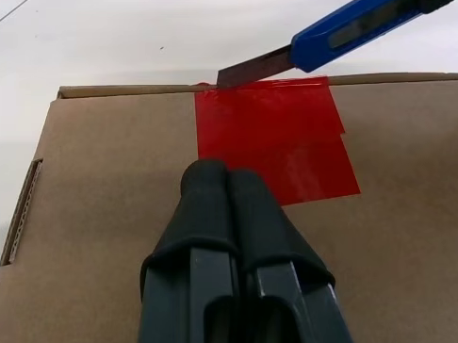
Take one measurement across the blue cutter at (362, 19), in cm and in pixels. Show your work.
Actual size: about 1.4 cm
Opposite edges: (352, 1), (373, 39)
Apparent size = sqrt((373 - 352)^2 + (39 - 1)^2) = 43 px
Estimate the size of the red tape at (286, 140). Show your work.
Actual size: about 4.9 cm
Opposite edges: (198, 154), (342, 132)
Apparent size = sqrt((342 - 198)^2 + (154 - 132)^2) = 146 px
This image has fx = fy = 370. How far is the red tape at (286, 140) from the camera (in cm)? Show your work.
Depth = focal length * actual size / apparent size = 370 * 4.9 / 146 = 12.4 cm
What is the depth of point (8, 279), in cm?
9.8
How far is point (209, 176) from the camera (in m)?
0.096
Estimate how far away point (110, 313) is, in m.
0.089
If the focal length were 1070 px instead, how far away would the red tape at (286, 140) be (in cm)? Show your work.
Depth = focal length * actual size / apparent size = 1070 * 4.9 / 146 = 35.9 cm
